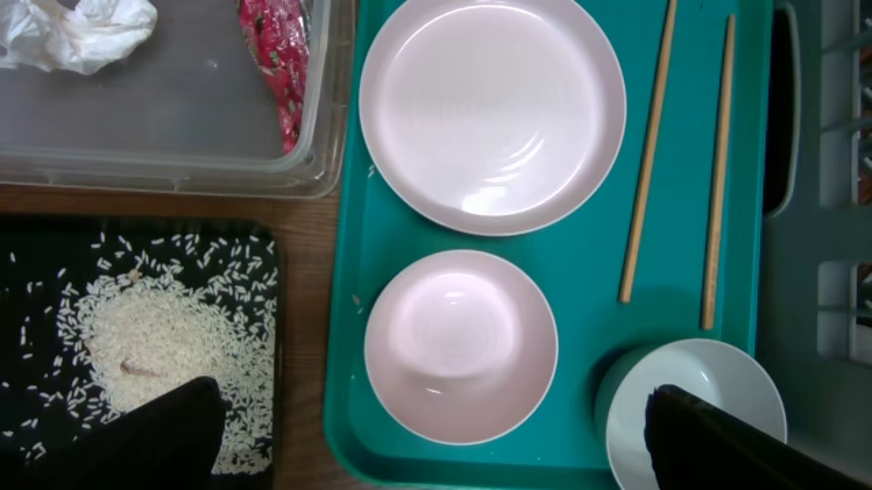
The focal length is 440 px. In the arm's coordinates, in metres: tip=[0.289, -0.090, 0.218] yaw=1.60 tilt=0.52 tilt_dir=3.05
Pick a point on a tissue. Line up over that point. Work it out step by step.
Tissue: pixel (56, 38)
Going straight down, the gripper lands at: (414, 311)
Gap right in the image ≈ -0.219 m
Gap up in the image ≈ 0.167 m
Image right, in the arm's axes = (cos(yaw), sin(yaw)) = (cos(1.60), sin(1.60)) = (-0.029, 1.000)
Image up, in the arm's axes = (-sin(yaw), cos(yaw)) = (-1.000, -0.029)
Move = gap right × image right + gap up × image up = -0.219 × (-0.029, 1.000) + 0.167 × (-1.000, -0.029) = (-0.161, -0.224) m
Target = tip + move = (0.289, -0.090) + (-0.161, -0.224) = (0.128, -0.314) m
Length of the move = √((-0.161)² + (-0.224)²) = 0.276 m
Already lined up (within 0.02 m)? 0.276 ≥ 0.02, so no
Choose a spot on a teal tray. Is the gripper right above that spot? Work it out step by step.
Teal tray: pixel (549, 456)
Going straight down, the gripper lands at: (414, 311)
Gap right in the image ≈ 0.099 m
Gap up in the image ≈ -0.106 m
Image right, in the arm's axes = (cos(yaw), sin(yaw)) = (cos(1.60), sin(1.60)) = (-0.029, 1.000)
Image up, in the arm's axes = (-sin(yaw), cos(yaw)) = (-1.000, -0.029)
Move = gap right × image right + gap up × image up = 0.099 × (-0.029, 1.000) + (-0.106) × (-1.000, -0.029) = (0.103, 0.102) m
Target = tip + move = (0.289, -0.090) + (0.103, 0.102) = (0.392, 0.012) m
Length of the move = √(0.103² + 0.102²) = 0.145 m
Lined up (within 0.02 m)? 0.145 ≥ 0.02, so no
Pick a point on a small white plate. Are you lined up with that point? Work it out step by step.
Small white plate: pixel (495, 95)
Going straight down, the gripper lands at: (414, 311)
Gap right in the image ≈ 0.058 m
Gap up in the image ≈ 0.156 m
Image right, in the arm's axes = (cos(yaw), sin(yaw)) = (cos(1.60), sin(1.60)) = (-0.029, 1.000)
Image up, in the arm's axes = (-sin(yaw), cos(yaw)) = (-1.000, -0.029)
Move = gap right × image right + gap up × image up = 0.058 × (-0.029, 1.000) + 0.156 × (-1.000, -0.029) = (-0.158, 0.053) m
Target = tip + move = (0.289, -0.090) + (-0.158, 0.053) = (0.131, -0.037) m
Length of the move = √((-0.158)² + 0.053²) = 0.167 m
Lined up (within 0.02 m)? 0.167 ≥ 0.02, so no
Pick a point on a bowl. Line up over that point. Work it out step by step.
Bowl: pixel (701, 365)
Going straight down, the gripper lands at: (414, 311)
Gap right in the image ≈ 0.206 m
Gap up in the image ≈ -0.038 m
Image right, in the arm's axes = (cos(yaw), sin(yaw)) = (cos(1.60), sin(1.60)) = (-0.029, 1.000)
Image up, in the arm's axes = (-sin(yaw), cos(yaw)) = (-1.000, -0.029)
Move = gap right × image right + gap up × image up = 0.206 × (-0.029, 1.000) + (-0.038) × (-1.000, -0.029) = (0.032, 0.207) m
Target = tip + move = (0.289, -0.090) + (0.032, 0.207) = (0.321, 0.117) m
Length of the move = √(0.032² + 0.207²) = 0.209 m
Already lined up (within 0.02 m)? 0.209 ≥ 0.02, so no
